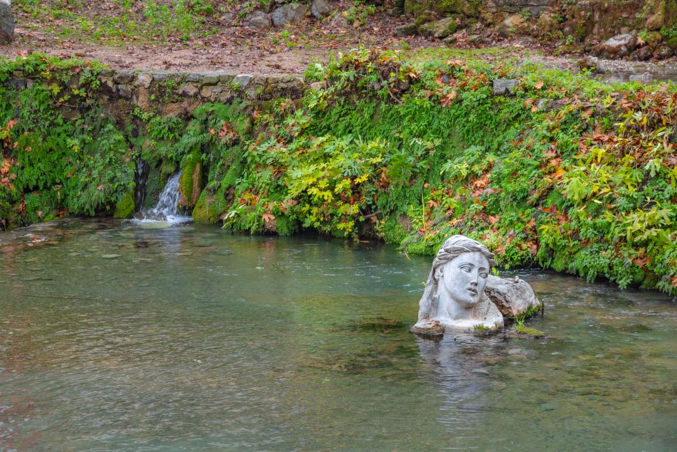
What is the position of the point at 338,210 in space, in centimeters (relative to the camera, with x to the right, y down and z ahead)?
(1, -27, 1391)

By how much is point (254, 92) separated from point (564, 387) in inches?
437

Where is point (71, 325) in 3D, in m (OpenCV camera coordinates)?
(-2.99, 1.11, 8.55)

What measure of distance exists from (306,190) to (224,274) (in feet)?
11.6

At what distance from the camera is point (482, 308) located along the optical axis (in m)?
8.30

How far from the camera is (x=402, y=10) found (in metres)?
22.0

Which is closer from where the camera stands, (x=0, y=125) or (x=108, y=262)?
(x=108, y=262)

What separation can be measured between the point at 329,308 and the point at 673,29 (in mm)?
13498

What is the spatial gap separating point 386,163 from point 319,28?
8.95 m

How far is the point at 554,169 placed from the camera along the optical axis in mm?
11773

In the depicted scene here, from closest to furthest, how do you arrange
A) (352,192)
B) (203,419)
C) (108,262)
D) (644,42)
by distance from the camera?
(203,419)
(108,262)
(352,192)
(644,42)

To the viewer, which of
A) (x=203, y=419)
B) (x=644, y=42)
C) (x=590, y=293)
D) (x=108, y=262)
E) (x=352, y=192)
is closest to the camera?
(x=203, y=419)

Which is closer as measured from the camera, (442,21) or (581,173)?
(581,173)

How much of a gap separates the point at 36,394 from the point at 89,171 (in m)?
10.7

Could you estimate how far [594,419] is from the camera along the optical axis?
5926mm

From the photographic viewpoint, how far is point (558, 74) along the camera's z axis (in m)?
13.4

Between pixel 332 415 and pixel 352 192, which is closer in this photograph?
pixel 332 415

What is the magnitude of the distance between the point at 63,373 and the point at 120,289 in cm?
324

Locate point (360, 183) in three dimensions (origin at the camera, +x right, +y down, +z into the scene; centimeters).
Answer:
(40, -77, 1402)

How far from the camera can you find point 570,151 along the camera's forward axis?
11836 mm

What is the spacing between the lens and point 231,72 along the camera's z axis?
17.0 metres

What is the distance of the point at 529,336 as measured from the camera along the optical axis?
26.3ft

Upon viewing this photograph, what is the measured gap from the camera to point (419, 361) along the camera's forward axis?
730 centimetres
